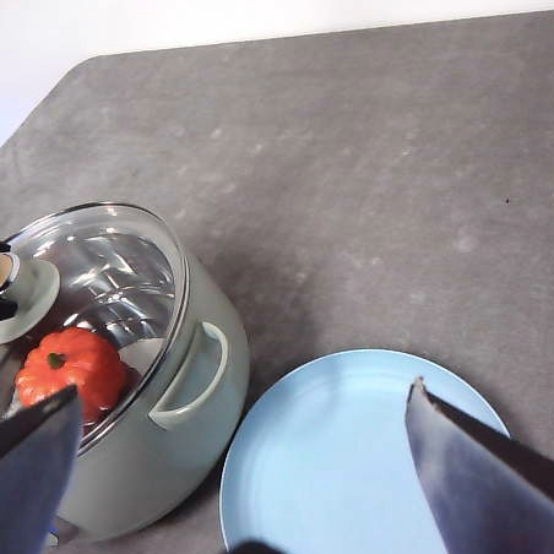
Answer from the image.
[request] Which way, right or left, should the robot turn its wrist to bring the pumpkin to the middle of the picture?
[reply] left
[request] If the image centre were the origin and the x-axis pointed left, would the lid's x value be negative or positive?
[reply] positive
